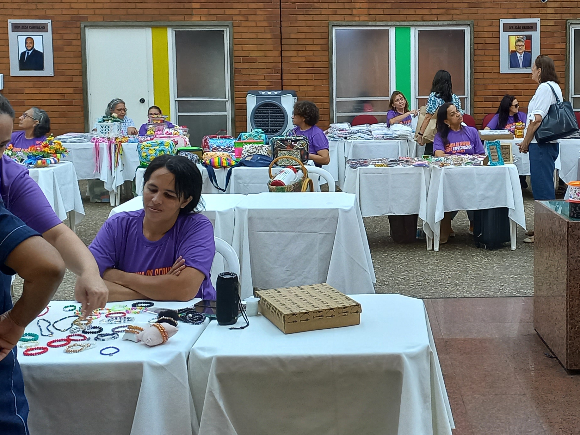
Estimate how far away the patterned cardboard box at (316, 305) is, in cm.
300.6
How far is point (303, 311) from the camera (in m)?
2.975
